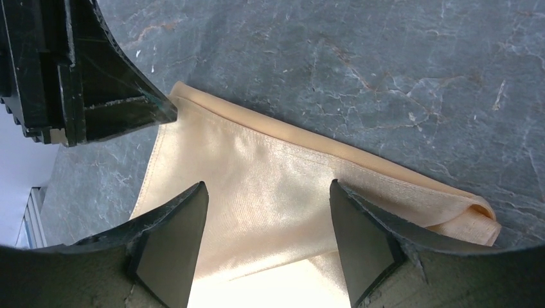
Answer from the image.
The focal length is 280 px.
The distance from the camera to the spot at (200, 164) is 0.230 m.
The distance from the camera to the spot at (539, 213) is 0.104 m.
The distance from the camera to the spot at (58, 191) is 0.468 m.
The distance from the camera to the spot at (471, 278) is 0.049 m.
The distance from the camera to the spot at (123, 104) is 0.191 m.
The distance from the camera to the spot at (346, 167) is 0.152 m.
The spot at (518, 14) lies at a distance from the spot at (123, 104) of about 0.220 m.
